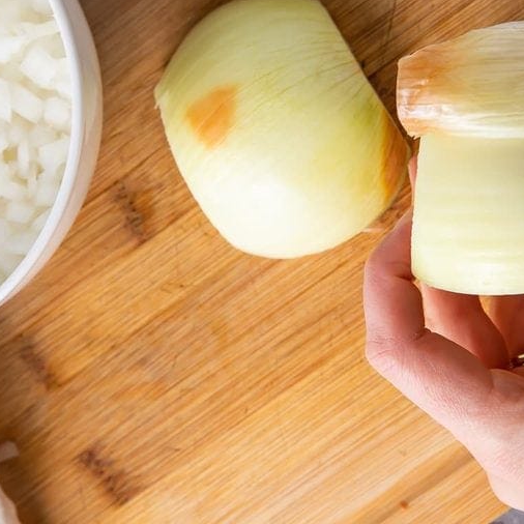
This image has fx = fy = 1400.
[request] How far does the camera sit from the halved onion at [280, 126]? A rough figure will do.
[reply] 16 inches
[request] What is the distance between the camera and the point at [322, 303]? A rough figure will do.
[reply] 18 inches
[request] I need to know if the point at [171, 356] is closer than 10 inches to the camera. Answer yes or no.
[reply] no
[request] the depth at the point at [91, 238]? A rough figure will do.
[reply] 18 inches
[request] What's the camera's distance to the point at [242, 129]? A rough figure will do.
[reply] 17 inches
